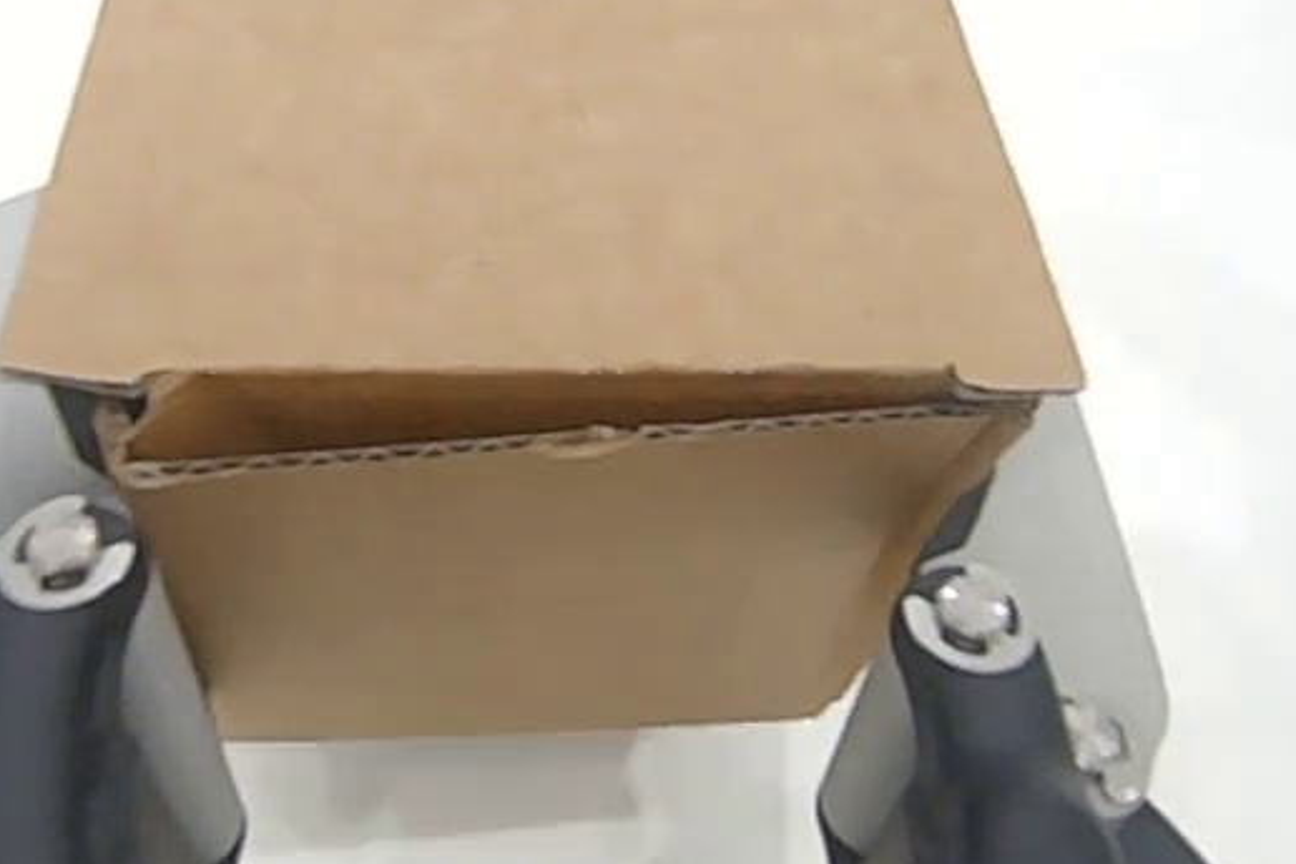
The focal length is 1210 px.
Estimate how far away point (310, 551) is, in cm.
9.9
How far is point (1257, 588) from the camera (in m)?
0.202
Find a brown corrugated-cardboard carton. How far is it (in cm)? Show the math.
Position in the image: (541, 262)
Opposite edges: (26, 261), (1043, 261)
Size in the image = 1043 - 26 = 1017 px
Physical size ≈ 8.0 cm
Depth = focal length · physical size / size in the image = 1210 · 8.0 / 1017 = 9.5 cm
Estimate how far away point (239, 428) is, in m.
0.091
